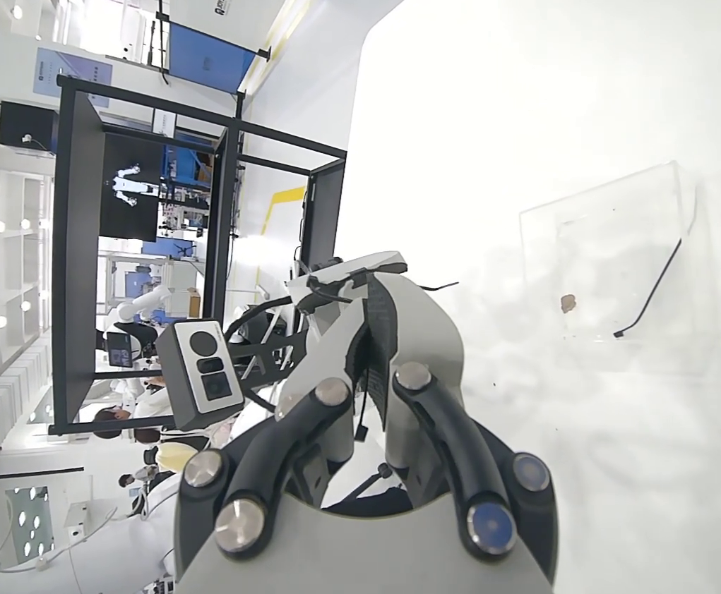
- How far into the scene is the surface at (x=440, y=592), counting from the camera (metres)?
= 0.05
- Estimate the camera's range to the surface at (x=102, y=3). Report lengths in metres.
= 3.63
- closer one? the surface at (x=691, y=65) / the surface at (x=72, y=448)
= surface at (x=691, y=65)
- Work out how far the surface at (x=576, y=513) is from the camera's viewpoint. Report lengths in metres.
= 0.23
